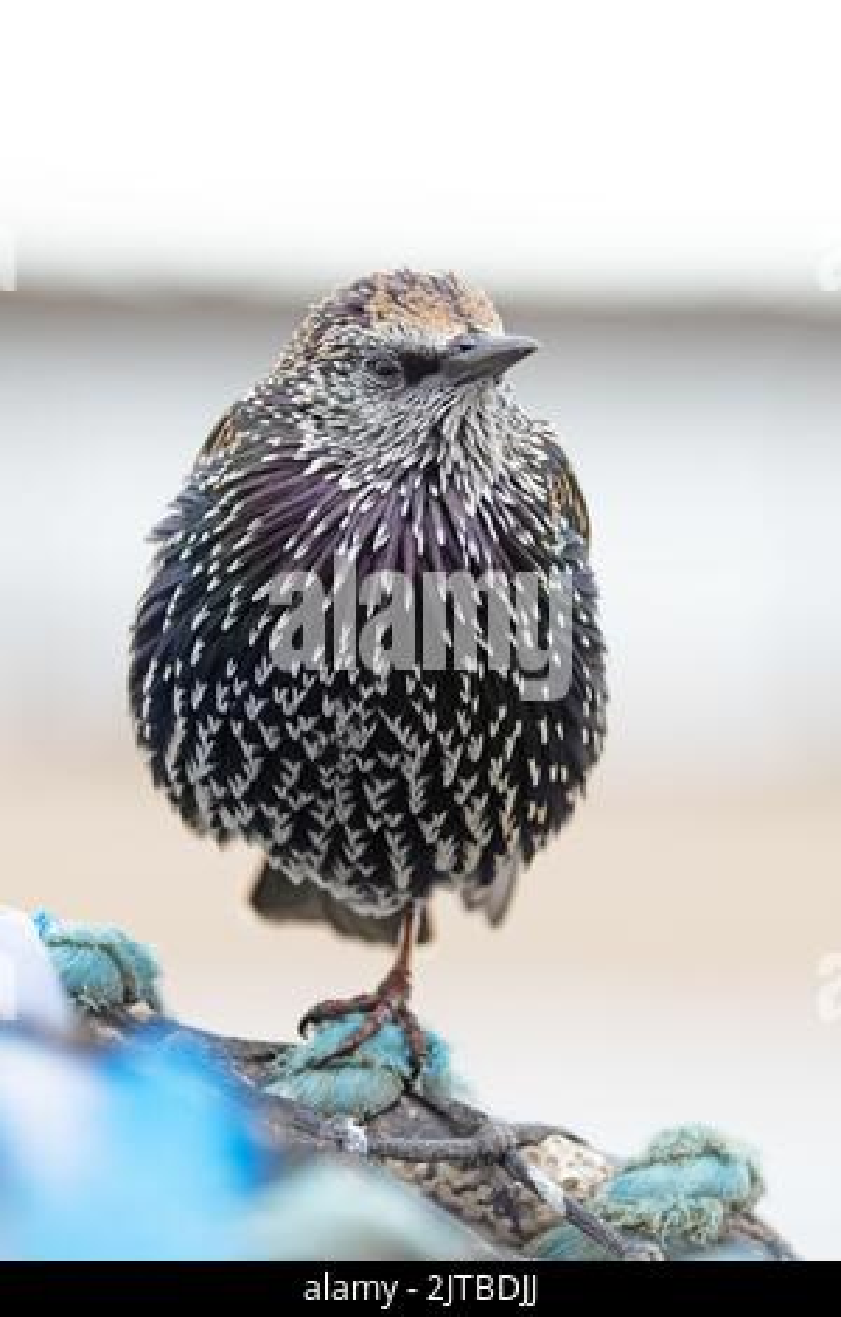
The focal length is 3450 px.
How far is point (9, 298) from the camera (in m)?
0.673
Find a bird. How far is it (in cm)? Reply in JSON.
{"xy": [332, 718], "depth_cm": 65.6}
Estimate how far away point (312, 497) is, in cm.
66.3
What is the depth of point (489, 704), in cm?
65.8
